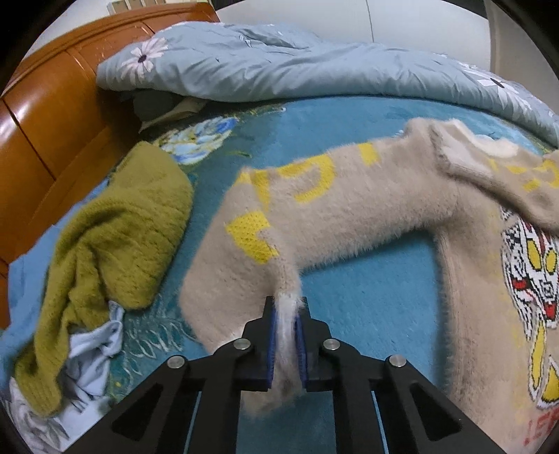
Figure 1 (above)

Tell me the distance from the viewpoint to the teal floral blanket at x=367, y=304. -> 5.2 inches
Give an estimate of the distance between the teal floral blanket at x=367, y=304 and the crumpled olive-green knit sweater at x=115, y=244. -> 8.4 inches
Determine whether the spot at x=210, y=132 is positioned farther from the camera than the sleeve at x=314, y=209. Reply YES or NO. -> YES
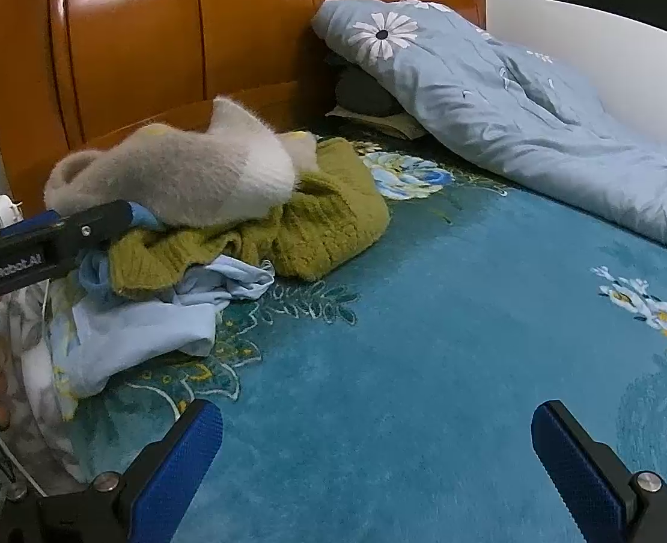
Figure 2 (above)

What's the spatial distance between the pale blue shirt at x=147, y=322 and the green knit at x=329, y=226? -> 7.9 inches
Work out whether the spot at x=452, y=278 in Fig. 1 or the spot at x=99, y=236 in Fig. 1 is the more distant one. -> the spot at x=99, y=236 in Fig. 1
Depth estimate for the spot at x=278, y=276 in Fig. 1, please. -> 4.6 inches
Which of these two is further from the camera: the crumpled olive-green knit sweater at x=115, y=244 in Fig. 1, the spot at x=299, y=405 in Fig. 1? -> the crumpled olive-green knit sweater at x=115, y=244 in Fig. 1
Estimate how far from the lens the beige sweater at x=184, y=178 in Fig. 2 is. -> 11.0 inches
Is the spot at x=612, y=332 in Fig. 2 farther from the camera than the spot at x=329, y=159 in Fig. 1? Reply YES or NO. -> YES
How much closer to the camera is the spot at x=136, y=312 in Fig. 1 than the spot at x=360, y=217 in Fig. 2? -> 8.9 inches
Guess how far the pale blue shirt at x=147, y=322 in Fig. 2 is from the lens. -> 10.5 inches
